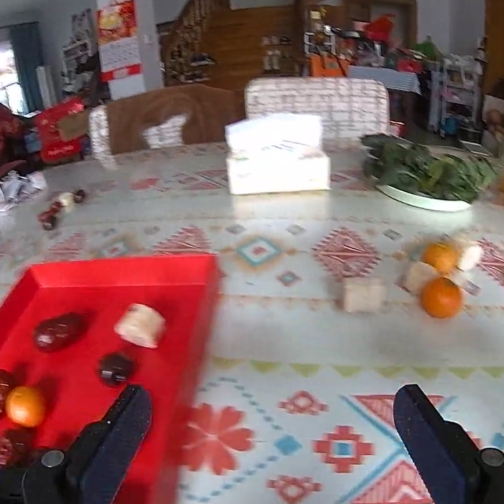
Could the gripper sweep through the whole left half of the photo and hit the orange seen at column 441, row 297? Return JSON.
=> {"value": "no"}
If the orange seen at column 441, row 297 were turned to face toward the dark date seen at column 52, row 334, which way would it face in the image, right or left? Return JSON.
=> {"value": "left"}
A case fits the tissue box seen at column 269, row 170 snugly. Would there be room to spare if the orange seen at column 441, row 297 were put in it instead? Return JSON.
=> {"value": "yes"}
